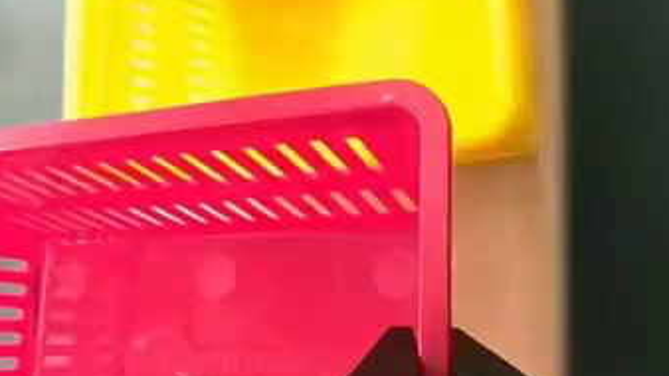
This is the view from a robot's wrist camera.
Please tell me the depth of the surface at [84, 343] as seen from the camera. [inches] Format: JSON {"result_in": 7.3}
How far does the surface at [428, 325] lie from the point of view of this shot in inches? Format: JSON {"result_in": 3.6}
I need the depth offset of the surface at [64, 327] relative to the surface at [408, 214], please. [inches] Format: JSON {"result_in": 1.5}
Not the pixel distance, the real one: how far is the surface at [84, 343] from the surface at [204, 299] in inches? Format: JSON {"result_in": 1.6}
